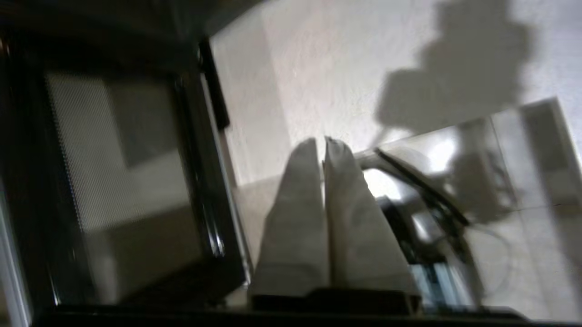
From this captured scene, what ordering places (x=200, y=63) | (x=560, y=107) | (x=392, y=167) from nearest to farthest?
1. (x=560, y=107)
2. (x=392, y=167)
3. (x=200, y=63)

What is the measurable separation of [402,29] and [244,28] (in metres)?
0.23

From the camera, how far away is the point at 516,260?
1.050 feet

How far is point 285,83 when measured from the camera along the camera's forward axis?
417mm

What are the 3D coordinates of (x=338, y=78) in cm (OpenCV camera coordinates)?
(6.0, -11.1, 37.9)

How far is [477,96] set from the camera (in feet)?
1.00

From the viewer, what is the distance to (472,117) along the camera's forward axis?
312 millimetres

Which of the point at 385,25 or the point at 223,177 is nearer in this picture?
the point at 385,25

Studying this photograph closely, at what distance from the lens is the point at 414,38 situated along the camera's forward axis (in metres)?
0.33

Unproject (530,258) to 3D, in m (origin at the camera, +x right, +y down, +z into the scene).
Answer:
(0.258, 0.103, 0.313)

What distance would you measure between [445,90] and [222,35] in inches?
13.39

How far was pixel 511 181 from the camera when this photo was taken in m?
0.31

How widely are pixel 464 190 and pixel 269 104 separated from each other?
27.9cm

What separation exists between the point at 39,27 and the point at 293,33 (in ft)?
0.96

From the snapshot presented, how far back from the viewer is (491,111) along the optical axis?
30.3 centimetres

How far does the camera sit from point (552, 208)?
294 mm

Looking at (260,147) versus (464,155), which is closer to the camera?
(464,155)

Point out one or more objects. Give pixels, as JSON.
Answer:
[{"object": "dark door", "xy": [113, 181]}]
